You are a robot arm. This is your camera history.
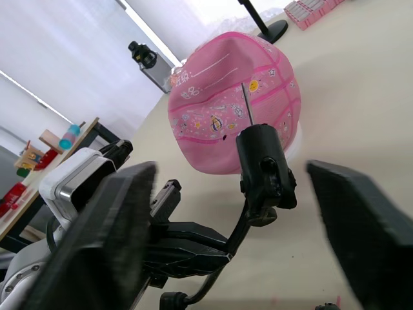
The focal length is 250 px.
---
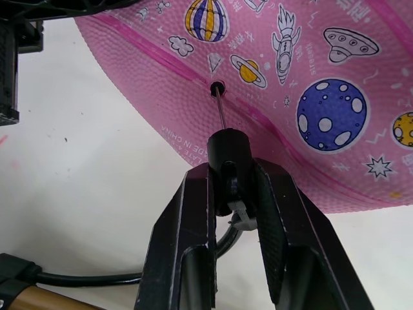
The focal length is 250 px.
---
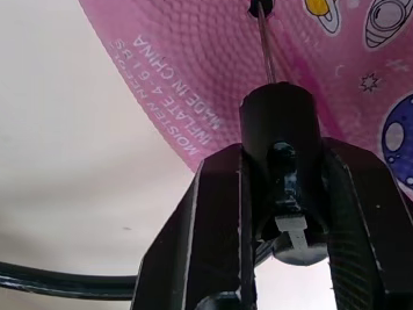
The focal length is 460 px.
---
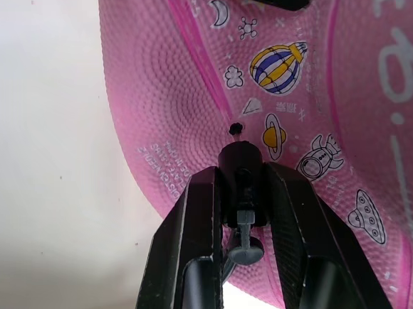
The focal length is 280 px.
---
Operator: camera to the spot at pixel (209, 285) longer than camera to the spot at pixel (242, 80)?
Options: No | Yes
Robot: No
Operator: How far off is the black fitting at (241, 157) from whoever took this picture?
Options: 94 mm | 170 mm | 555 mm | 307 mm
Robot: 94 mm
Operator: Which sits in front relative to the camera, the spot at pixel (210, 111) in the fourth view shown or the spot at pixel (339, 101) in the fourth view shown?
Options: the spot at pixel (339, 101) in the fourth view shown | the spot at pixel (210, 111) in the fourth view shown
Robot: the spot at pixel (339, 101) in the fourth view shown
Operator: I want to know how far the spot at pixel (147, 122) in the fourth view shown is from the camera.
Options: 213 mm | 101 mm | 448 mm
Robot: 101 mm
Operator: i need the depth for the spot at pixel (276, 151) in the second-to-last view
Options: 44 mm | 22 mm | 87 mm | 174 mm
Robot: 87 mm
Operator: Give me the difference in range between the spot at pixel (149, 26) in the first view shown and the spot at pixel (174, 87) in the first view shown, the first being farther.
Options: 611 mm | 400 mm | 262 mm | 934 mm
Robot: 611 mm
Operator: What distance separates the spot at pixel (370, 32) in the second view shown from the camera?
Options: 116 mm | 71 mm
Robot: 71 mm
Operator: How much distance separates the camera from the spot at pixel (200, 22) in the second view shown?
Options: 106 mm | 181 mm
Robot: 106 mm
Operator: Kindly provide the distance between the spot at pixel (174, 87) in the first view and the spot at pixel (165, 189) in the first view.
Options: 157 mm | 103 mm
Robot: 157 mm
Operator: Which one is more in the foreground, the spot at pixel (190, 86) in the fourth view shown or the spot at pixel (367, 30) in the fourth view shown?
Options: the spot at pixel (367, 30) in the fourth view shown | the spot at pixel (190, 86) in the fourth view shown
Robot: the spot at pixel (367, 30) in the fourth view shown
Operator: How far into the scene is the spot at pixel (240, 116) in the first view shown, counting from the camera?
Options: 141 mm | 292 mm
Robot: 292 mm
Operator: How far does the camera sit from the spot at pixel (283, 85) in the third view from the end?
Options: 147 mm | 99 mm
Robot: 99 mm
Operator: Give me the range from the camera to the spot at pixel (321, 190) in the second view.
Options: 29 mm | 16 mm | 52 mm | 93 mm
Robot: 93 mm
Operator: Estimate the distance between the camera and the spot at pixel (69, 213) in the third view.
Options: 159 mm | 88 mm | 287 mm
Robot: 159 mm
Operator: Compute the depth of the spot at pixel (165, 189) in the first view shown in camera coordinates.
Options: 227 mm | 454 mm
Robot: 227 mm
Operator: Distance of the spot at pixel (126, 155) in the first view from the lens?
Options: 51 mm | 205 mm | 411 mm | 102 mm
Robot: 205 mm
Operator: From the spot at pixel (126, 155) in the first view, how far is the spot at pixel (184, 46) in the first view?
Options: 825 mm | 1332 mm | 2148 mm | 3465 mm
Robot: 825 mm
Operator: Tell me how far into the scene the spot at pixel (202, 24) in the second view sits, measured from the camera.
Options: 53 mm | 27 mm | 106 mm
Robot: 106 mm
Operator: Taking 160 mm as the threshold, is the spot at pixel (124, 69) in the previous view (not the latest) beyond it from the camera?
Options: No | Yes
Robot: No
